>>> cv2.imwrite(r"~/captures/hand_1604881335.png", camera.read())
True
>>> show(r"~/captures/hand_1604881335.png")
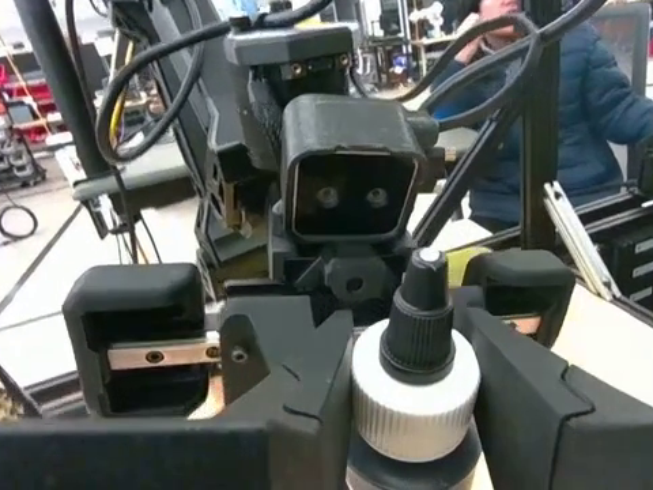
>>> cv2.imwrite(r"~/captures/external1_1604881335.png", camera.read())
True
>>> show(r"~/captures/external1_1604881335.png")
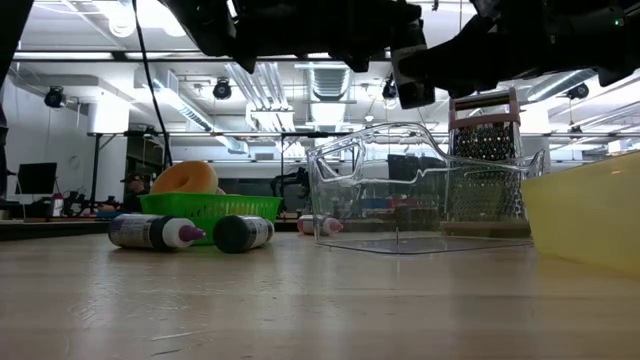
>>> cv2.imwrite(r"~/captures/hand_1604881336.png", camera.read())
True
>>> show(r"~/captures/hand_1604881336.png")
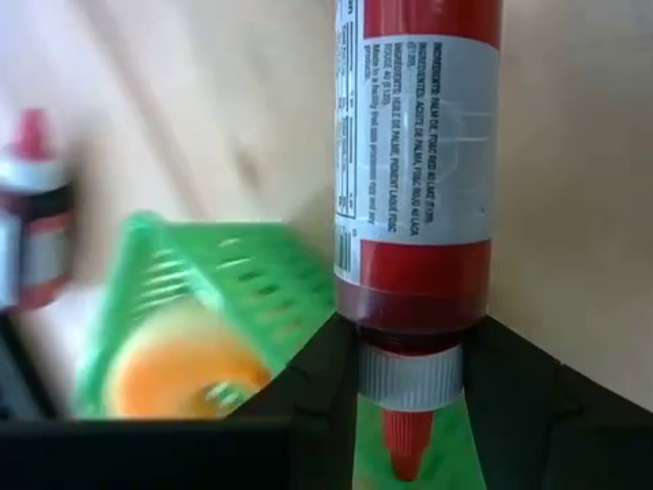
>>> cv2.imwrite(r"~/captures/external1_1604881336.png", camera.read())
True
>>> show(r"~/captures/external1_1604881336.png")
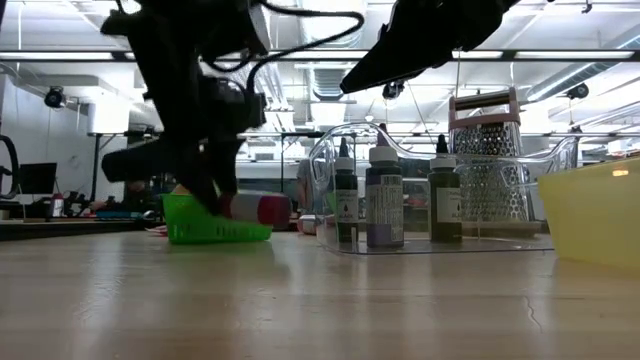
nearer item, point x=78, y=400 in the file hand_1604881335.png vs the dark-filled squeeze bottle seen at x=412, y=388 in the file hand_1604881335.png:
dark-filled squeeze bottle seen at x=412, y=388 in the file hand_1604881335.png
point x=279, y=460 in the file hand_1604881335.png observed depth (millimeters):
41
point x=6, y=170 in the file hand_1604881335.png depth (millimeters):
4542
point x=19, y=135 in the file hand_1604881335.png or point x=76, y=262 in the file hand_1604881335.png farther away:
point x=19, y=135 in the file hand_1604881335.png
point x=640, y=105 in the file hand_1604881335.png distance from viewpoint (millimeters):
1005
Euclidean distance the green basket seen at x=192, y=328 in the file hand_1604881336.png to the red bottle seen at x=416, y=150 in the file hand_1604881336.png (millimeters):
104
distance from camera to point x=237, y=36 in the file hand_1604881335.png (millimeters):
205
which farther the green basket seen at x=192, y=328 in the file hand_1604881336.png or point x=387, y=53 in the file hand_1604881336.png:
green basket seen at x=192, y=328 in the file hand_1604881336.png
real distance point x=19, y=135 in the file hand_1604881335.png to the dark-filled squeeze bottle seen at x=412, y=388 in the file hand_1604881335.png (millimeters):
5456
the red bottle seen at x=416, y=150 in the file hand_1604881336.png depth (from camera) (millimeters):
78
